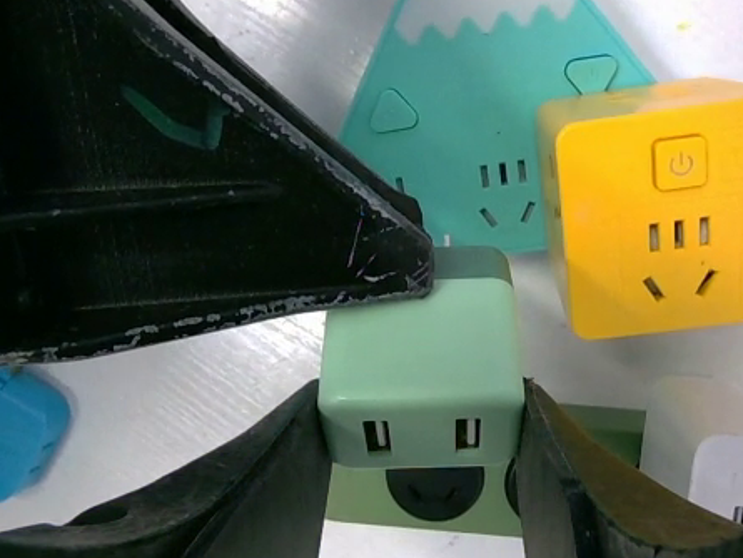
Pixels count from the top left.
For a vector drawn from the yellow cube socket block at (670, 177) to the teal power strip at (495, 34) in image coordinates, does its horizontal component point right or left?
Left
Which side of the teal power strip at (495, 34), left or right in the camera view, faces away from the yellow cube socket block at (670, 177)?
Left
